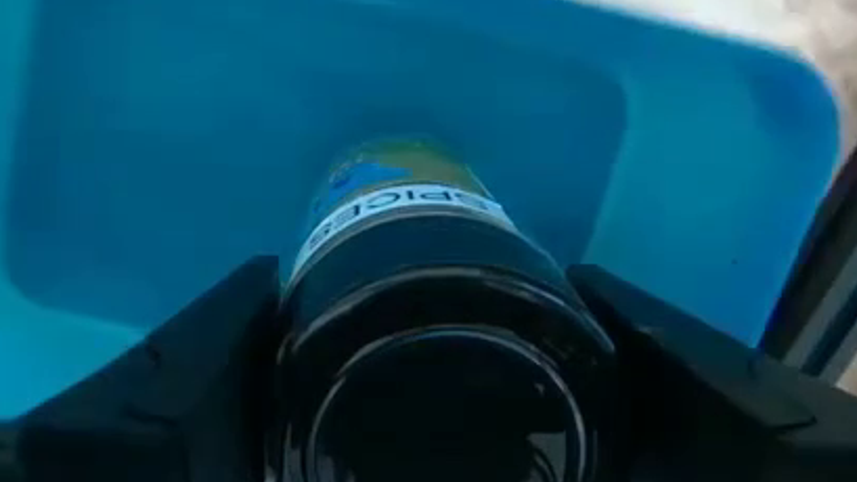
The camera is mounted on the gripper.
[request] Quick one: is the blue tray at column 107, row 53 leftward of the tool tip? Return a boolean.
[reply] True
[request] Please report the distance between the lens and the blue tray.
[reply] I'd say 0.18 m.
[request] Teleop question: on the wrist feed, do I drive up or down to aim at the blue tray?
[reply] Camera frame says up.
